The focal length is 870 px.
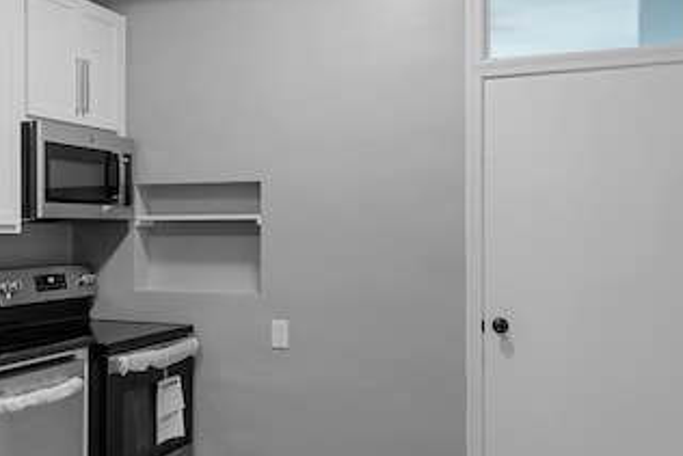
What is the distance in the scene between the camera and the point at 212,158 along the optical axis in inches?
162

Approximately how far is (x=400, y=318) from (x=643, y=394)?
97cm

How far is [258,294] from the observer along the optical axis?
4.07m

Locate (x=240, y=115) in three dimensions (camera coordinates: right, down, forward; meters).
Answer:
(-0.48, -0.53, 4.08)

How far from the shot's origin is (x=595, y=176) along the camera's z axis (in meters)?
3.58

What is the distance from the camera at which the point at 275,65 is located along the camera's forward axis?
13.2 ft

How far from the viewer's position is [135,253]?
424 cm

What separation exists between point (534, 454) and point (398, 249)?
3.21 ft

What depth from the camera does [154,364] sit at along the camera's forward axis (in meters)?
3.67

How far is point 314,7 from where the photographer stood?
13.0 feet

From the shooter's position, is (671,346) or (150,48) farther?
(150,48)

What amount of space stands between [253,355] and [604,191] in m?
1.68

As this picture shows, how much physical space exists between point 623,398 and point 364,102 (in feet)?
5.18

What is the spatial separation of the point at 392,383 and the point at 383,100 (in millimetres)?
1231

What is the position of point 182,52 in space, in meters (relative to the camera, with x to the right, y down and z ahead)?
(-0.77, -0.85, 4.15)

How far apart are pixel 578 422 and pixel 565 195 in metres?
0.89

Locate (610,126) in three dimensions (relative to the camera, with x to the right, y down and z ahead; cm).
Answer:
(103, -40, 356)

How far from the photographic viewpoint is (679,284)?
3505mm

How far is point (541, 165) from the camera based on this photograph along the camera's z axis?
3644 millimetres
